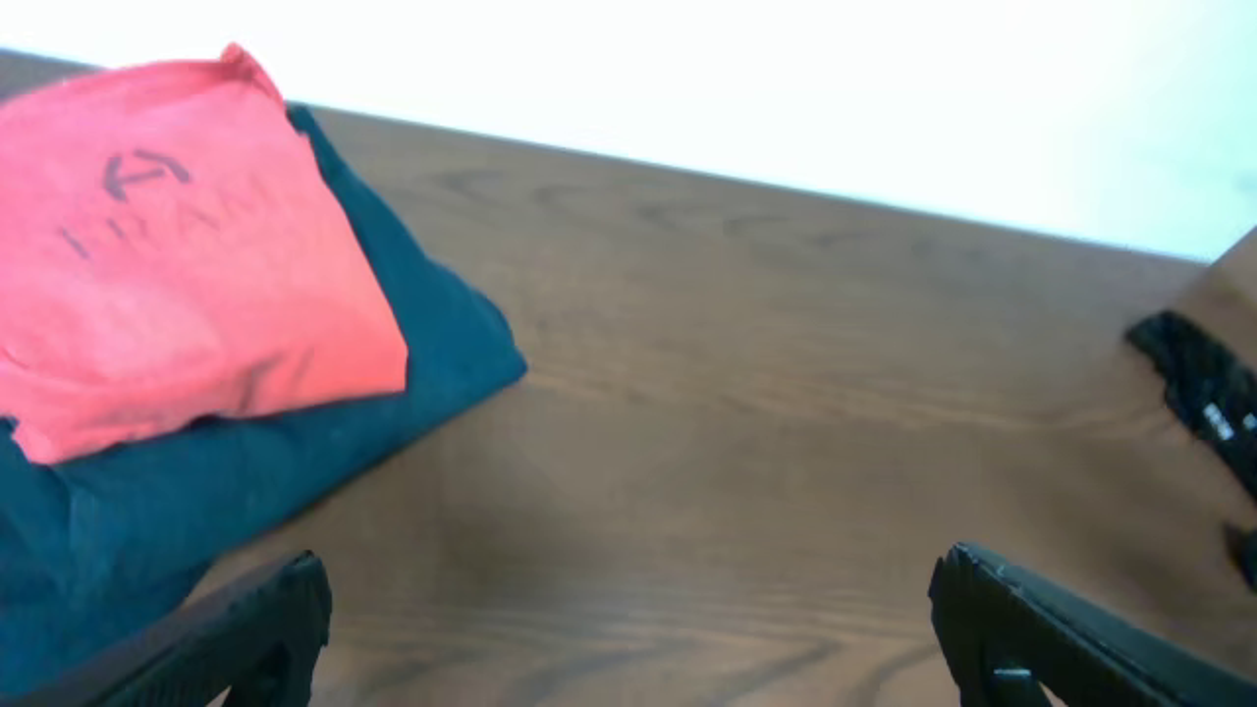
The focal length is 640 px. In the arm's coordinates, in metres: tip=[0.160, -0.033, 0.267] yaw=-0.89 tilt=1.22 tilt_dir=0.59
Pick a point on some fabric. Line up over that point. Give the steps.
Fabric: pixel (120, 519)
Where the gripper would land: below the image
Error right in the image ≈ -0.174 m
Error up in the image ≈ 0.093 m
Image right, in the arm's axes = (cos(yaw), sin(yaw)) = (cos(-0.89), sin(-0.89)) = (0.629, -0.777)
Image up, in the arm's axes = (-sin(yaw), cos(yaw)) = (0.777, 0.629)
Move = error right × image right + error up × image up = -0.174 × (0.629, -0.777) + 0.093 × (0.777, 0.629) = (-0.037, 0.194) m
New position = tip + move = (0.160, -0.033) + (-0.037, 0.194) = (0.123, 0.161) m
Length of the move = √((-0.037)² + 0.194²) = 0.197 m
Lined up to begin with (within 0.02 m)? 0.197 ≥ 0.02, so no
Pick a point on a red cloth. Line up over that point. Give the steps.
Red cloth: pixel (193, 305)
Where the gripper would land: below the image
Error right in the image ≈ -0.170 m
Error up in the image ≈ 0.175 m
Image right, in the arm's axes = (cos(yaw), sin(yaw)) = (cos(-0.89), sin(-0.89)) = (0.629, -0.777)
Image up, in the arm's axes = (-sin(yaw), cos(yaw)) = (0.777, 0.629)
Move = error right × image right + error up × image up = -0.170 × (0.629, -0.777) + 0.175 × (0.777, 0.629) = (0.029, 0.242) m
New position = tip + move = (0.160, -0.033) + (0.029, 0.242) = (0.189, 0.209) m
Length of the move = √(0.029² + 0.242²) = 0.244 m
Lined up to begin with (within 0.02 m)? 0.244 ≥ 0.02, so no
